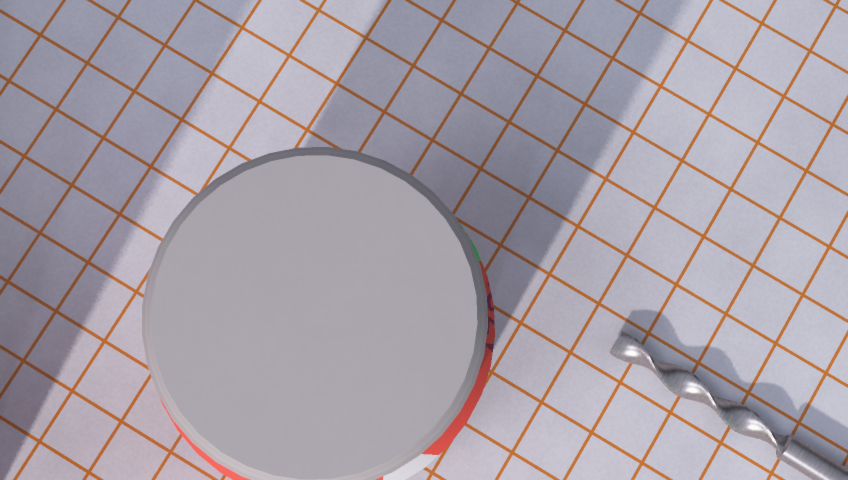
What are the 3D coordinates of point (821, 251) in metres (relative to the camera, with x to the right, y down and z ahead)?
(0.102, 0.003, 0.330)

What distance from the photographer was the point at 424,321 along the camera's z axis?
22.2 cm

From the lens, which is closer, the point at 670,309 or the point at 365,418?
the point at 365,418

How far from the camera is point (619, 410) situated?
0.322 metres

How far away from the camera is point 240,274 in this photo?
22.3 cm

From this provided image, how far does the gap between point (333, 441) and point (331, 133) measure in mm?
130

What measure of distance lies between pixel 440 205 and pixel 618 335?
0.370ft

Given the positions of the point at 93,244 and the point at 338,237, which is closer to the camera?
the point at 338,237

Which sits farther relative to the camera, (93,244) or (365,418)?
(93,244)

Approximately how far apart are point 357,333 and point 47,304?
131 millimetres

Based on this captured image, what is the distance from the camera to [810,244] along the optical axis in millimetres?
330

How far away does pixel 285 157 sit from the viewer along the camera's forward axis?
0.744ft

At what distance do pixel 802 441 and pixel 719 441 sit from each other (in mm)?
20

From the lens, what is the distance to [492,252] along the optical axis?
0.328 m

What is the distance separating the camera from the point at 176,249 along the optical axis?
22.3 centimetres

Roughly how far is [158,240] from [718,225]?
0.144 metres

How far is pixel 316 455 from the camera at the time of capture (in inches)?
8.59

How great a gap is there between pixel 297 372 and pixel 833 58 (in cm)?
18.9

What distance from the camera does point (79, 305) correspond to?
1.060 feet

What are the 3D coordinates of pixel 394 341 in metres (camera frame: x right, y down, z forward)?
(-0.005, 0.018, 0.222)

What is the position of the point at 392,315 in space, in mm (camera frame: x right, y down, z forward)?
(-5, 13, 222)
